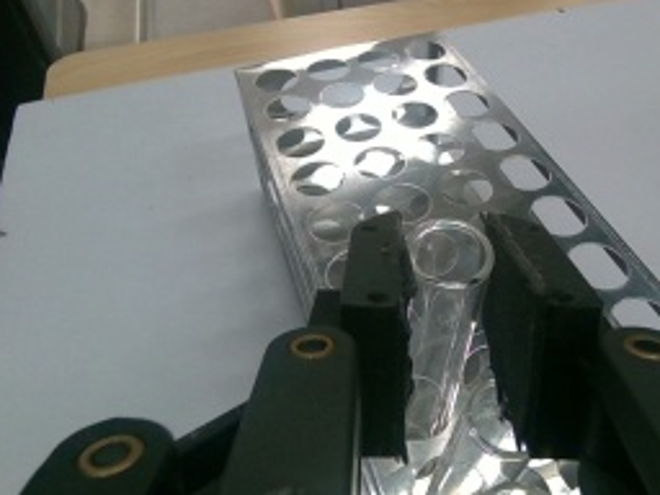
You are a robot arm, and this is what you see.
Guess how far pixel 161,109 is from the lens.
Relative to the camera, pixel 161,109 sits at a depth of 37.3 cm.

Find the distance between pixel 382,186 and the camera.
From the look of it, pixel 382,186 is 19.7 cm from the camera.

depth check: pixel 295,9 vs pixel 192,380, which is farther
From the camera's viewpoint, the farther of pixel 295,9 and pixel 192,380 is pixel 295,9.

From where this photo was taken, how far away is pixel 511,171?
Pixel 511,171 lies at roughly 19.8 cm from the camera.

Taking depth into account, what's the distance between pixel 511,171 and pixel 161,109?
The distance separating pixel 511,171 and pixel 161,109 is roughly 25.4 cm.

Camera distance of pixel 32,122?
Pixel 32,122 appears at a camera distance of 37.5 cm.

Could you estimate how far pixel 645,91 is from the camera?
The photo places pixel 645,91 at a depth of 34.9 cm.

